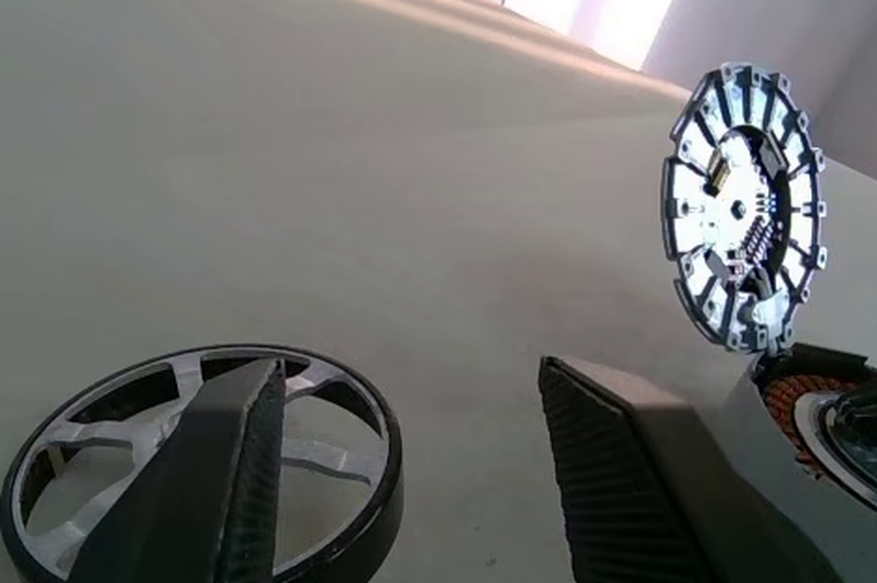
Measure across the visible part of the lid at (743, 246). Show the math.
Physical size ≈ 9.0 cm
Endpoints: (743, 64), (743, 350)
Size in pixels = 350 - 64 = 286 px
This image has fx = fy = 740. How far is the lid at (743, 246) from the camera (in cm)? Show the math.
Depth = focal length * physical size / size in pixels = 740 * 9.0 / 286 = 23.3 cm
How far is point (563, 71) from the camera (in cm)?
66.9
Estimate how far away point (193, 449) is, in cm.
7.4
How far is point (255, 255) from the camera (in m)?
0.283
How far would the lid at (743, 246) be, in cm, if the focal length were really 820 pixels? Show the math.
Depth = focal length * physical size / size in pixels = 820 * 9.0 / 286 = 25.8 cm
